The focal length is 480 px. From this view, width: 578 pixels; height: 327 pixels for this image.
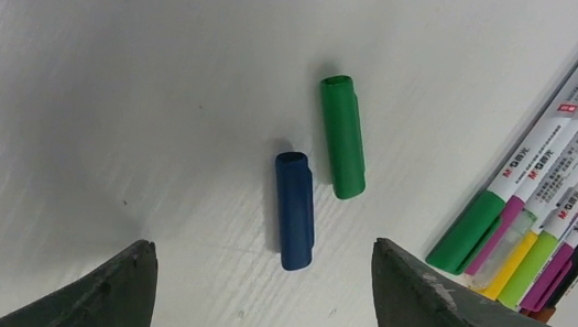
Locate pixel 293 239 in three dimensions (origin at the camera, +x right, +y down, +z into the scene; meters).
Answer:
(0.001, 0.026, 0.164)

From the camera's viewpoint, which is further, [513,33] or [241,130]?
[513,33]

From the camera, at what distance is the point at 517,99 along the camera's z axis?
0.667 feet

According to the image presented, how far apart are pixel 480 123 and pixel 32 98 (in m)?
0.164

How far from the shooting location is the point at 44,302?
0.092 meters

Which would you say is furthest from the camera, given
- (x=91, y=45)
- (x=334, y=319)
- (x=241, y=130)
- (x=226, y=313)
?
(x=334, y=319)

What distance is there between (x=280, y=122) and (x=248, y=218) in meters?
0.035

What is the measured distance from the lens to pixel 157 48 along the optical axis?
0.431ft

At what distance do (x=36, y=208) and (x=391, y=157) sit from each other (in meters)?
0.122

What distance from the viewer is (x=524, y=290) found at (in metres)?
0.234

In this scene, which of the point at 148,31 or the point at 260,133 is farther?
the point at 260,133

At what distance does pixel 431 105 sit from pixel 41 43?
133 mm

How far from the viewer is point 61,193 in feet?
0.431

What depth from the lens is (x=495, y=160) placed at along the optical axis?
0.210 m

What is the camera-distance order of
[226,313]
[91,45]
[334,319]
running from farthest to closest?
[334,319] → [226,313] → [91,45]

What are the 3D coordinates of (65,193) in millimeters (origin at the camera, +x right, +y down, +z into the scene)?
(-64, 8, 132)

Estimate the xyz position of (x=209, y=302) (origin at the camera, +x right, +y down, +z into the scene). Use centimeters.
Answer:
(-2.8, 5.0, 16.6)

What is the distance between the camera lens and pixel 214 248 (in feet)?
0.526

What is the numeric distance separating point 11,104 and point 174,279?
74 mm

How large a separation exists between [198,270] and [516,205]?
142 millimetres

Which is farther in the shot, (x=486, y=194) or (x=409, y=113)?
(x=486, y=194)

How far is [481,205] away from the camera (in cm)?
20.6

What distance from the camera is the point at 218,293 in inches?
6.58
